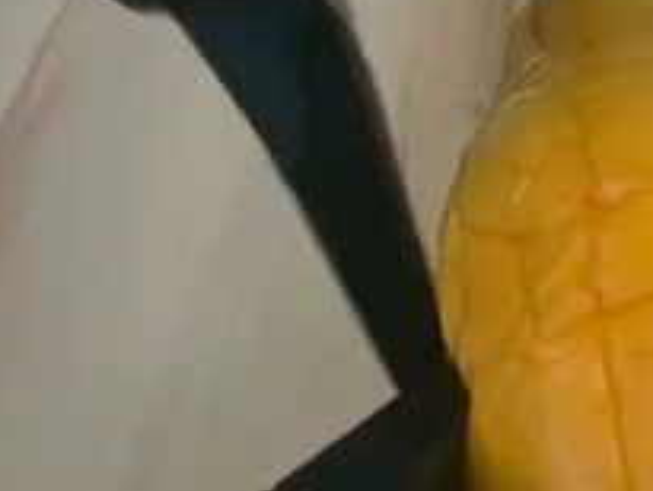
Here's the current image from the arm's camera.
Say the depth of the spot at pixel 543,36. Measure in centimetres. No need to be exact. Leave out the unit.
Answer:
12
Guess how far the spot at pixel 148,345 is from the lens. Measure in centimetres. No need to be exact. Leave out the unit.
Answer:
27
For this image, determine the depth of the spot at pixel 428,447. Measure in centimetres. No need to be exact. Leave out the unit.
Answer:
8
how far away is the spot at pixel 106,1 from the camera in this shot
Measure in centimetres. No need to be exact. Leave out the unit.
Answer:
34
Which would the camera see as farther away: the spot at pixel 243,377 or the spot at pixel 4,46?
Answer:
spot at pixel 4,46
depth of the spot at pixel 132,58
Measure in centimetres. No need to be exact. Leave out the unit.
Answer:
33
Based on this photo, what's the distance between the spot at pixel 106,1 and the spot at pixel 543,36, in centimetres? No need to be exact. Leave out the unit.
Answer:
24
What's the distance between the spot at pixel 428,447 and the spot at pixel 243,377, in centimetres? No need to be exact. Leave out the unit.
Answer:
19
